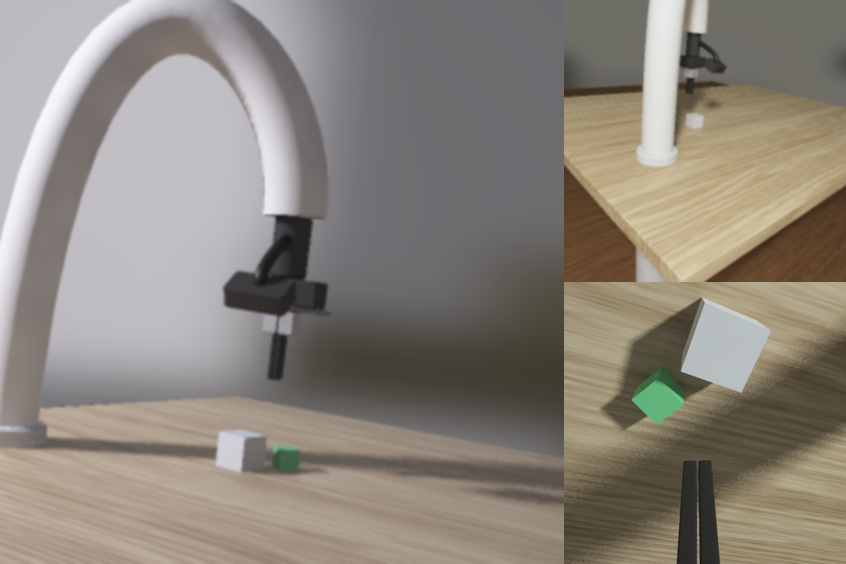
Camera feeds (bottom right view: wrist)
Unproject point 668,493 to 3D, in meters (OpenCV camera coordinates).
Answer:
(-0.032, 0.061, 0.229)

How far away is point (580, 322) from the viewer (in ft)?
0.52

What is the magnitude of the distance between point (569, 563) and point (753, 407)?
0.25m

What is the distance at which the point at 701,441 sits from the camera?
8.07 inches

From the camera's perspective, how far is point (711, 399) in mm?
188

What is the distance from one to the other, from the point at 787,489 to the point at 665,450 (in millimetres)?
113

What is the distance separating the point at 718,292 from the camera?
15.4 cm

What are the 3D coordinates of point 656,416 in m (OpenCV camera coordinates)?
(-0.031, -0.004, 0.167)

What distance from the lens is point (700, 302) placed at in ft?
0.51

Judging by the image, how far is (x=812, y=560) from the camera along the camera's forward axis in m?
0.29

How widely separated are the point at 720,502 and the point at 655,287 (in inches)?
7.00

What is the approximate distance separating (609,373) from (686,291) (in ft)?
0.23

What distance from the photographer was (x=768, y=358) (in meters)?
0.17

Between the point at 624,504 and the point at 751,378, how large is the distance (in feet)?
0.51

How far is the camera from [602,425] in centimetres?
19.4

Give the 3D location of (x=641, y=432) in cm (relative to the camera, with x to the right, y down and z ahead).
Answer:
(-4.8, 0.7, 19.8)

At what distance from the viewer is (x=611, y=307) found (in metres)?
0.16

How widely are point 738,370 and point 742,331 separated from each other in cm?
2.0
